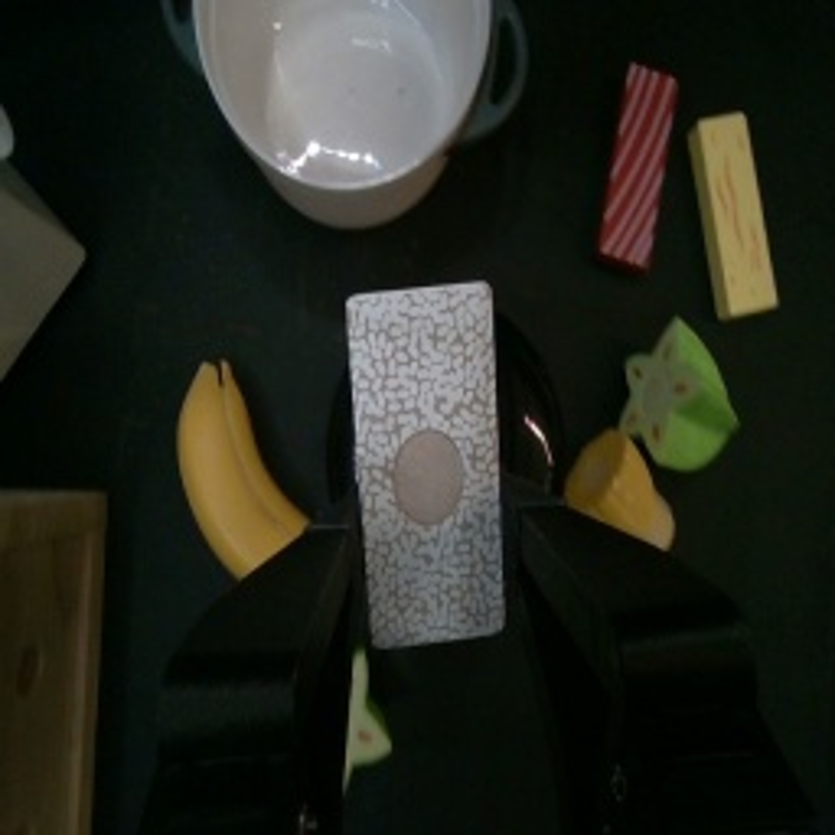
<question>If a hook dragged the banana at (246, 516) horizontally until it lined up with the picture's centre, would it move left or right?</question>
<answer>right</answer>
<question>Suppose the robot picks up the banana, then the yellow block at (719, 145). Which way does its hand move between the picks, left or right?</question>
<answer>right</answer>
<question>Which vertical edge of the frame is not the closest one to the yellow block at (719, 145), right or left?</question>
<answer>left</answer>
